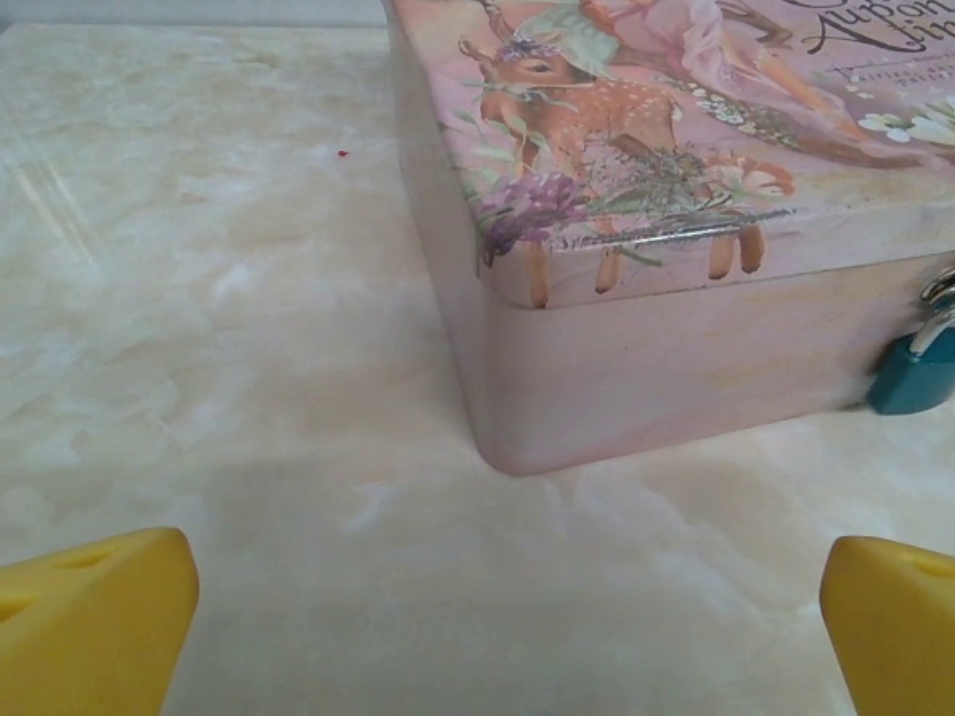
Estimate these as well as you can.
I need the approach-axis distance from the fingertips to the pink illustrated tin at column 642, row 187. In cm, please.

5.8 centimeters ahead.

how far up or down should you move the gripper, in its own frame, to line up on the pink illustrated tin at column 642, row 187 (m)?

The gripper should go 0.043 meters up.

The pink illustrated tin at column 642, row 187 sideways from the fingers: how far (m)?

0.027 meters right.

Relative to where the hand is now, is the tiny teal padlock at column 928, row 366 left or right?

Right, that's it.

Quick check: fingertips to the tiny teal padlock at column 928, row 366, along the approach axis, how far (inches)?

About 3.1 inches, forward only.

